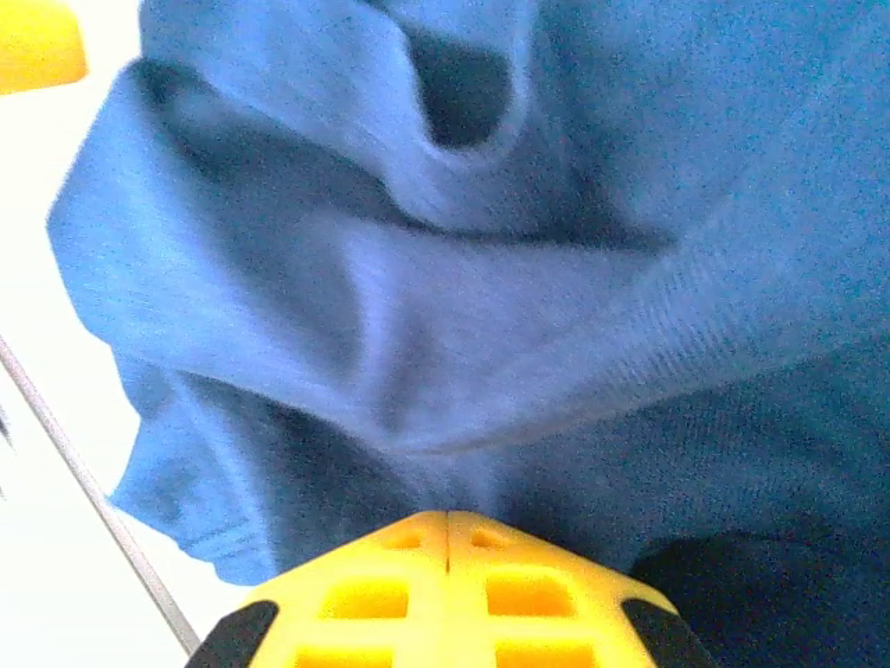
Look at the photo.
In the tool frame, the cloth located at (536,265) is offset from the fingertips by 1.2 cm right, 4.8 cm up and 0.3 cm forward.
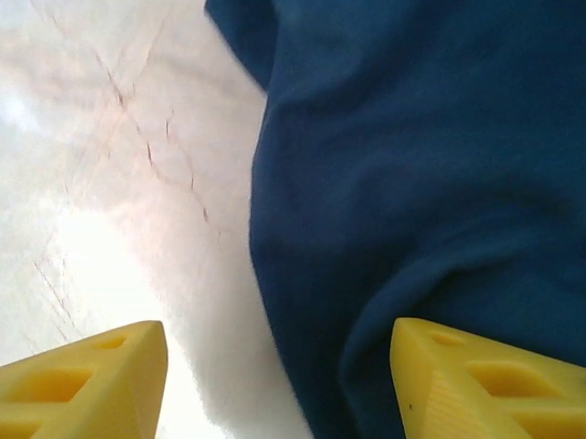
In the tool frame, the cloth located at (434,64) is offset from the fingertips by 3.6 cm right, 5.4 cm up and 3.0 cm forward.
